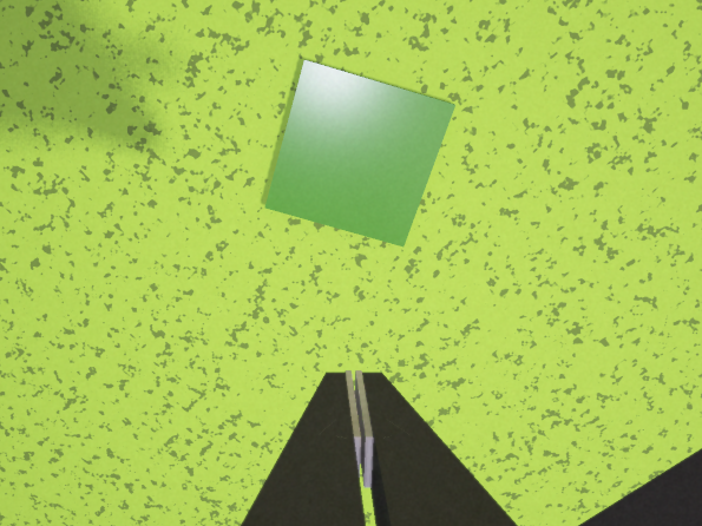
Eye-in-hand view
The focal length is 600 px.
[INFO] the spot at pixel [164, 478] z-depth: 26.9 cm
[INFO] the tile seen at [356, 153] or the spot at pixel [465, 471] farther away: the tile seen at [356, 153]
[INFO] farther from viewpoint the spot at pixel [539, 465] vs the spot at pixel [670, 506]: the spot at pixel [670, 506]
